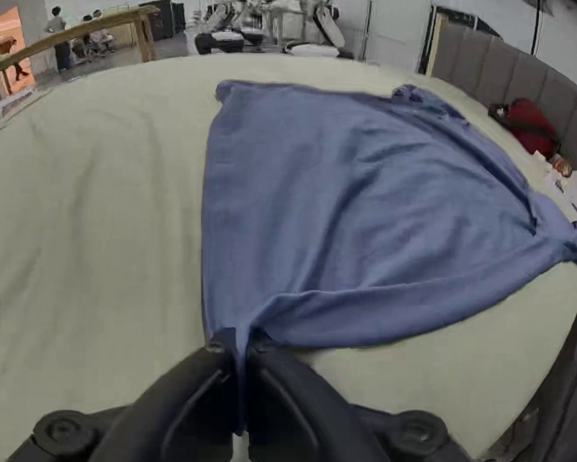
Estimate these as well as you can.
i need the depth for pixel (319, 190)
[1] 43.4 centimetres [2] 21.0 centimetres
[2]
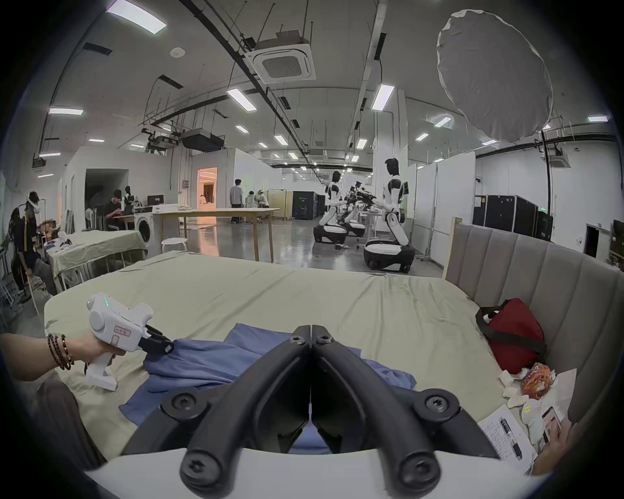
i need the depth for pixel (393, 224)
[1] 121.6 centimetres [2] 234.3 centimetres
[2]
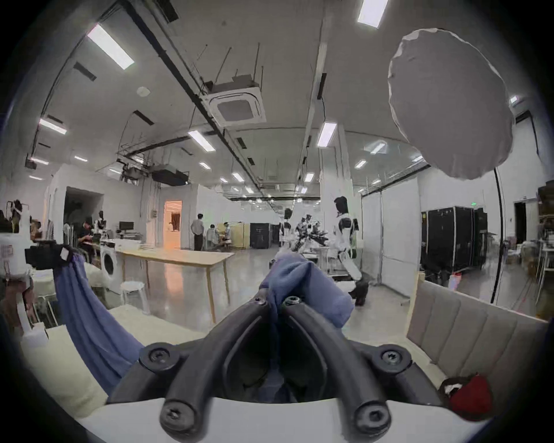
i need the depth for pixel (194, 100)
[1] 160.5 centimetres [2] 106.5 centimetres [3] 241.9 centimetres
[3]
